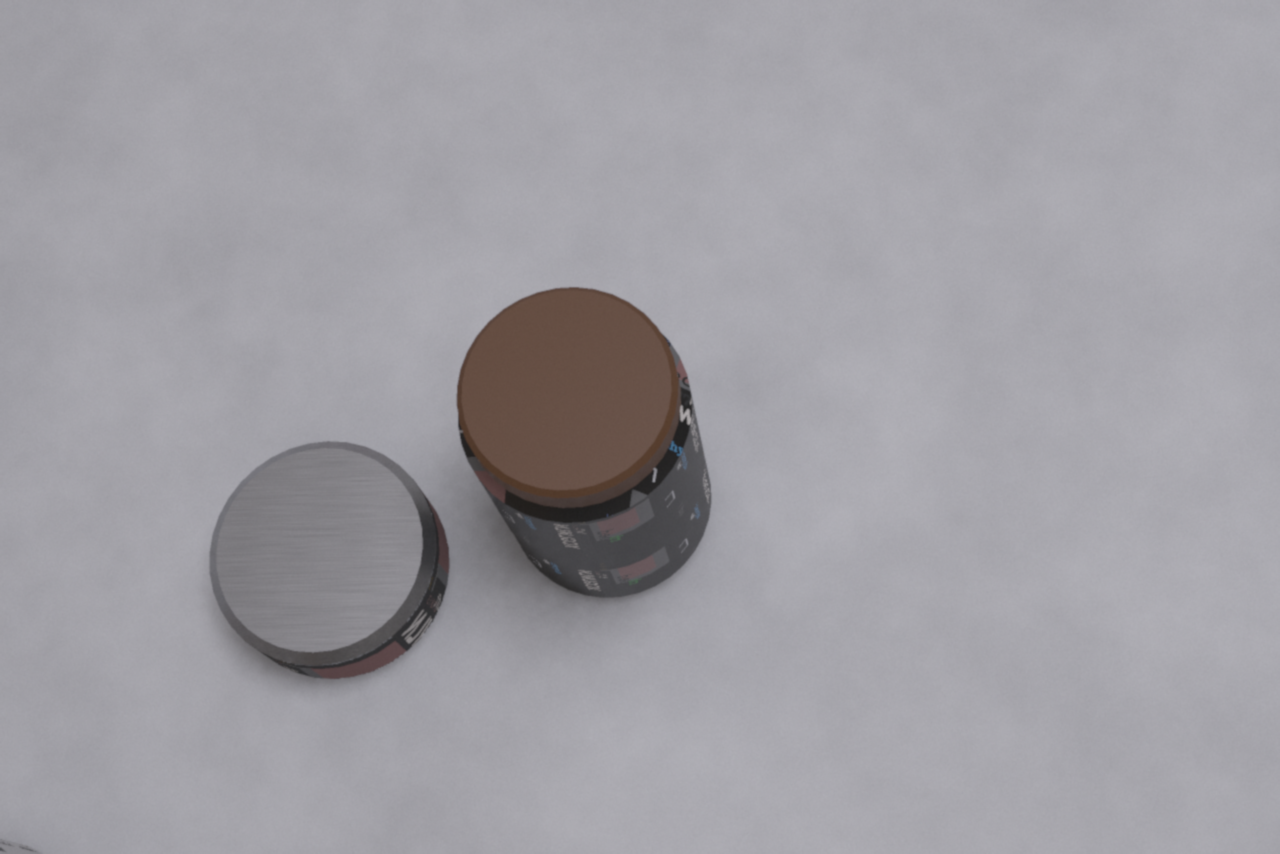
Looking through the camera, the can located at [329, 560] is about 681 mm away.
The camera sees the jar located at [586, 440] at a depth of 584 mm.
The estimated depth of the surface at [306, 668] from the camera is 681 mm.
In this image, the depth of the surface at [8, 661] is roughly 718 mm.
The camera is separated from the surface at [61, 327] by 760 mm.
